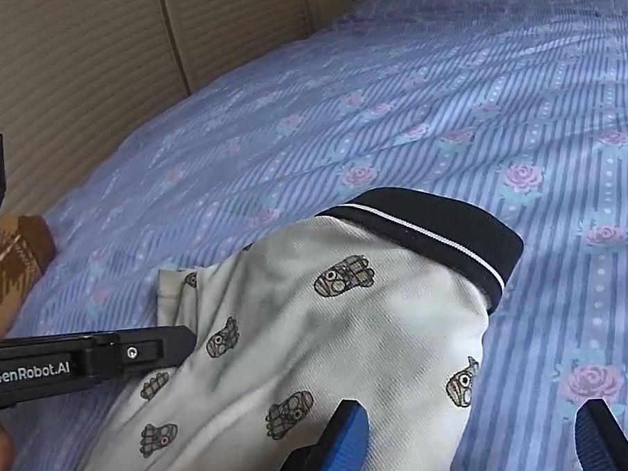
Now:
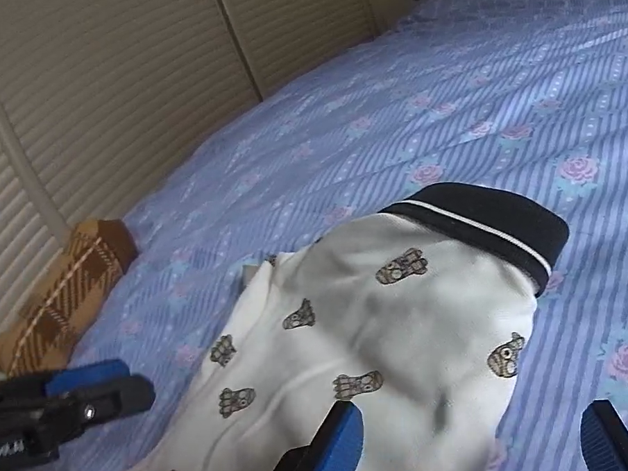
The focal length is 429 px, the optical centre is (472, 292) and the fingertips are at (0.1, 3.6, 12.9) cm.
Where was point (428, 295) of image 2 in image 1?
[375, 310]
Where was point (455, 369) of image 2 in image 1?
[409, 396]
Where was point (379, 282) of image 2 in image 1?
[319, 294]
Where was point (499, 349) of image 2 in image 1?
[457, 376]
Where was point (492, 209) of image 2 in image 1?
[444, 217]
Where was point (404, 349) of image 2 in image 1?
[350, 372]
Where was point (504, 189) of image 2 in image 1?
[445, 195]
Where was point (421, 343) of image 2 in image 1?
[369, 365]
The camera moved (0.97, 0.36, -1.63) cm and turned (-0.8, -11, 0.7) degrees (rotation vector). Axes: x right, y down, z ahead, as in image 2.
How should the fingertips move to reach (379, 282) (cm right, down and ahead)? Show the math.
Same point in image 1: (319, 294)
Lens distortion: too large to triangulate
Depth ≈ 17.9 cm
Right of the camera = (x - centre x) × depth / focal length = (379 - 472) × 17.9 / 429 = -3.9 cm
Down from the camera = (y - centre y) × depth / focal length = (282 - 292) × 17.9 / 429 = -0.4 cm
Offset = (right, down, depth) - fingertips = (-3.9, -0.4, 17.9) - (0.1, 3.6, 12.9) = (-4.0, -4.0, 5.0) cm
Would closing now pinch that exact spot? no
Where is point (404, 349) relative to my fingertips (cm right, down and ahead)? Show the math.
Same point in image 1: (350, 372)
Lens distortion: too large to triangulate
Depth ≈ 15.9 cm
Right of the camera = (x - centre x) × depth / focal length = (404 - 472) × 15.9 / 429 = -2.5 cm
Down from the camera = (y - centre y) × depth / focal length = (349 - 292) × 15.9 / 429 = 2.1 cm
Offset = (right, down, depth) - fingertips = (-2.5, 2.1, 15.9) - (0.1, 3.6, 12.9) = (-2.6, -1.5, 3.0) cm
Would closing now pinch that exact spot? no
